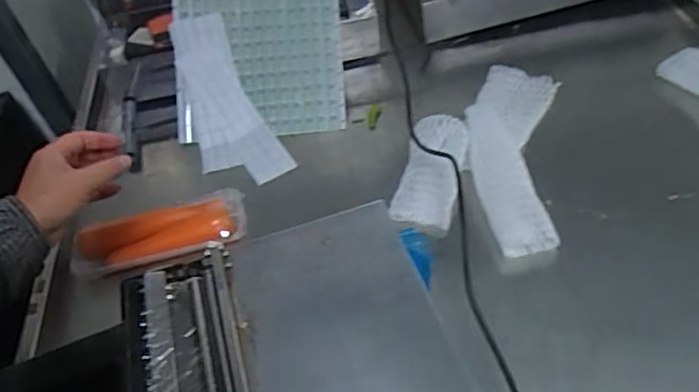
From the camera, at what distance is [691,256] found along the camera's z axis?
69.4cm

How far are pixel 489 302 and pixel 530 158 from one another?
0.262 meters

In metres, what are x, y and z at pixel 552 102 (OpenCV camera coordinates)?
(0.321, -0.148, 0.911)

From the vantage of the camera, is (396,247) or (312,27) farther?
(312,27)

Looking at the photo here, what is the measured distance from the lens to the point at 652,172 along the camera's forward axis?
796 mm

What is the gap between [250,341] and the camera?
50.9 cm

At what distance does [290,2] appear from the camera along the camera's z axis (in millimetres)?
977

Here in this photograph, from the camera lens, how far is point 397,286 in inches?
20.96

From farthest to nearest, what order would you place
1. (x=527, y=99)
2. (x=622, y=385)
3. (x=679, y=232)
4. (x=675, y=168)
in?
(x=527, y=99) > (x=675, y=168) > (x=679, y=232) > (x=622, y=385)

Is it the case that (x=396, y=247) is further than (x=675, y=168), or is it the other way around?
(x=675, y=168)

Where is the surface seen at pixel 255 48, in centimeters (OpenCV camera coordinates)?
(-15.8, -25.0, 97.2)

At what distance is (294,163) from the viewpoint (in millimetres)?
899

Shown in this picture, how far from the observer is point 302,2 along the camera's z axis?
0.988 meters

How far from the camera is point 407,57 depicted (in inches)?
41.11

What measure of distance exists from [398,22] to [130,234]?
2.408 ft

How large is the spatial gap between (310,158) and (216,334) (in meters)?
0.442

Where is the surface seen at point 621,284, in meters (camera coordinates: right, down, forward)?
(0.323, 0.105, 0.683)

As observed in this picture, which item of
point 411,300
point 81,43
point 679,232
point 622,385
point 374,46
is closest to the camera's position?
point 411,300

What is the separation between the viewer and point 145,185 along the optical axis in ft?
3.024

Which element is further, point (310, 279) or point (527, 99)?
point (527, 99)

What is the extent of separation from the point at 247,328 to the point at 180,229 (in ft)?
1.069

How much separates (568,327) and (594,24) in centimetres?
63.8

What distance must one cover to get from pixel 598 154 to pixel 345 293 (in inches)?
19.80
